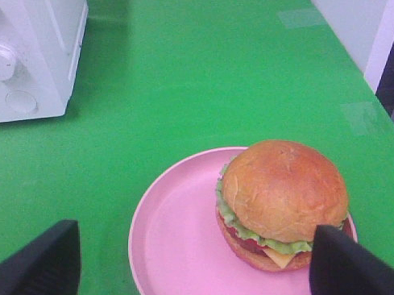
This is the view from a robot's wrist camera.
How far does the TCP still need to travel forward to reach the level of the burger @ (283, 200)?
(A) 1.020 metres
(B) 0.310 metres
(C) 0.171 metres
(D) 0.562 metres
(C)
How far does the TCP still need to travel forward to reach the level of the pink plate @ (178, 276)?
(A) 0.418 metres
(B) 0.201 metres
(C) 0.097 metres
(B)
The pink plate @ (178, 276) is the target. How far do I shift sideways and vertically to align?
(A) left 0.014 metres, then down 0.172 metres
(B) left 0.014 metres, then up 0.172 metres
(A)
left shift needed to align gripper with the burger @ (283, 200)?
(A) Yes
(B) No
(B)
